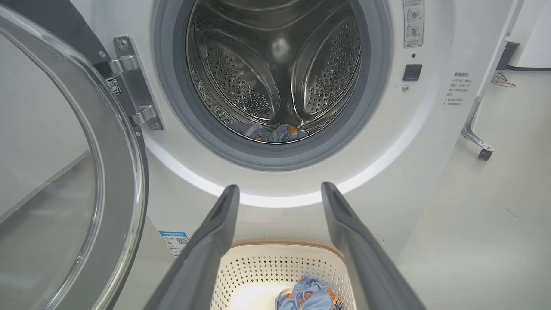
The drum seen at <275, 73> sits 64.2 cm from the camera.
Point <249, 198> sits 43.4 cm from the camera.
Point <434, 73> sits 29.1 cm from the camera.
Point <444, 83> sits 28.2 cm from the camera.
